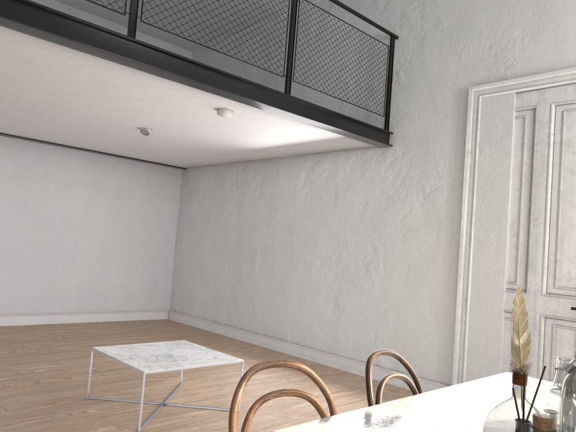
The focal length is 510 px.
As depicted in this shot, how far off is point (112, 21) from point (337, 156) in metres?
4.18

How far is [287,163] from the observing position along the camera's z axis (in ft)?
21.8

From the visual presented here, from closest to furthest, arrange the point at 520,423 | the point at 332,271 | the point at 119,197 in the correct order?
the point at 520,423, the point at 332,271, the point at 119,197

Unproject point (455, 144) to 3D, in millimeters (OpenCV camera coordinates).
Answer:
(1609, -683, 4942)

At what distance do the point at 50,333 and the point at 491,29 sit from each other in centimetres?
604

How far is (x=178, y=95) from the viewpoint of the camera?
422 centimetres

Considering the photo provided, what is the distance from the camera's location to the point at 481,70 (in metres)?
4.83

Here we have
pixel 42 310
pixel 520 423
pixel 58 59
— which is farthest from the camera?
pixel 42 310

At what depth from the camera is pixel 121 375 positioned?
472 cm

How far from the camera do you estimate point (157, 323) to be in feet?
25.5

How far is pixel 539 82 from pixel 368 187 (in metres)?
1.95

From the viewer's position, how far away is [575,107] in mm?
4239

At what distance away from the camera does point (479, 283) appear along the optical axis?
4627mm

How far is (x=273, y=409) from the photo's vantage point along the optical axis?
405 cm

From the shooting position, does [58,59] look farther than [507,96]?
No

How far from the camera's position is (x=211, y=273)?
760 cm

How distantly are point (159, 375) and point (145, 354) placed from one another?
1034mm

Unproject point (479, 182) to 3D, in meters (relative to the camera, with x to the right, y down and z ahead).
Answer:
(1.76, -0.31, 4.73)

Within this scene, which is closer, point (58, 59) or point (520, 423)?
point (520, 423)

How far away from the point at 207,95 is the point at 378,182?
7.33ft

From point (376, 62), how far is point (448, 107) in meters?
0.88

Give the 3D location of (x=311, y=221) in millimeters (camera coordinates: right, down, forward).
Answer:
(284, 63, 6223)

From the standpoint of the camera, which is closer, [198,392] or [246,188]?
[198,392]
